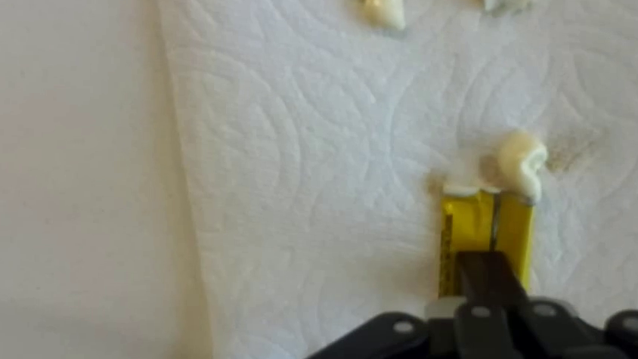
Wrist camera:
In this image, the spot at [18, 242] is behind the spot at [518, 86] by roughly 0.039 meters.
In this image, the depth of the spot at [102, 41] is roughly 0.166 meters.
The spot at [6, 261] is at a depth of 0.190 meters.
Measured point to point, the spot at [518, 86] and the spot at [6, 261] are 0.168 meters apart.
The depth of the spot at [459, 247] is 0.161 meters.
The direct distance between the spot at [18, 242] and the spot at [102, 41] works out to 0.071 meters.
